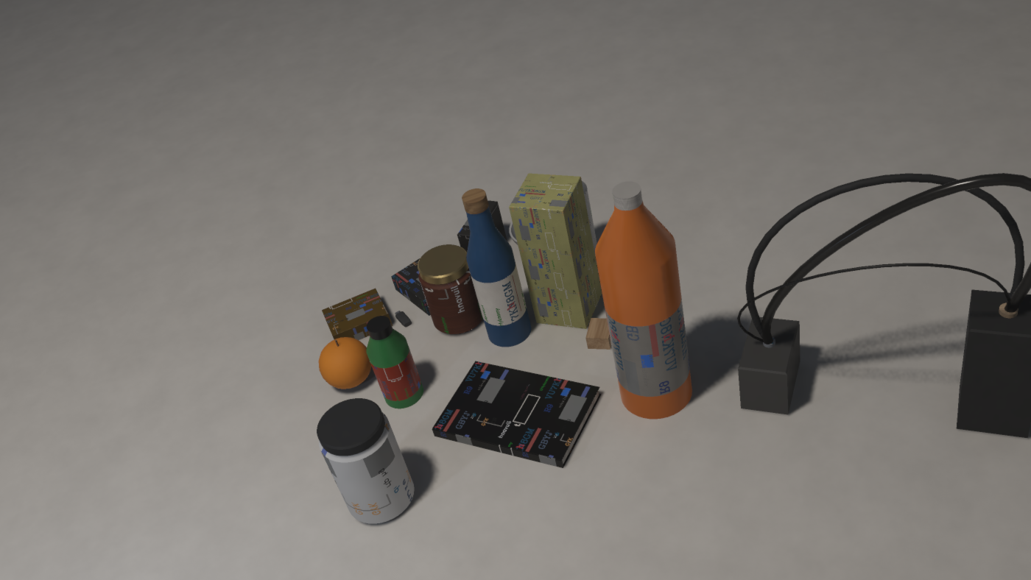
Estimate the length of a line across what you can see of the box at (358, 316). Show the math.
True span ≈ 8.2 cm
Endpoints: (330, 329), (384, 306)
Span in pixels = √((384 − 330)² + (329 − 306)²) = 59 px
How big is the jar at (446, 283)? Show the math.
True span ≈ 12.4 cm
Endpoints: (438, 246), (459, 334)
Span in pixels = √((459 − 438)² + (334 − 246)²) = 90 px
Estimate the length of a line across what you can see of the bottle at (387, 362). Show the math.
True span ≈ 5.1 cm
Endpoints: (372, 369), (411, 354)
Span in pixels = √((411 − 372)² + (369 − 354)²) = 42 px
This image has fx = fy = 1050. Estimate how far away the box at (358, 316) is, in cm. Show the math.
Depth = focal length × true span ÷ span in pixels = 1050 × 8.2 ÷ 59 = 145.9 cm
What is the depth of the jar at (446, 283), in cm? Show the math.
Depth = focal length × true span ÷ span in pixels = 1050 × 12.4 ÷ 90 = 144.7 cm
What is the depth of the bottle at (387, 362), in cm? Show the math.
Depth = focal length × true span ÷ span in pixels = 1050 × 5.1 ÷ 42 = 127.5 cm
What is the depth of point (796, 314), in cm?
135.7
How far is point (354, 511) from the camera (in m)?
1.218
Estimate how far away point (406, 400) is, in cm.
135.5
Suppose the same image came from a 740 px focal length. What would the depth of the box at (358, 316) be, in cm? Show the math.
Depth = focal length × true span ÷ span in pixels = 740 × 8.2 ÷ 59 = 102.8 cm
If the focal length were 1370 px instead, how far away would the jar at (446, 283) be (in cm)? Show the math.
Depth = focal length × true span ÷ span in pixels = 1370 × 12.4 ÷ 90 = 188.8 cm
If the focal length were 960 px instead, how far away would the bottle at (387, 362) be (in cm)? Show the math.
Depth = focal length × true span ÷ span in pixels = 960 × 5.1 ÷ 42 = 116.6 cm
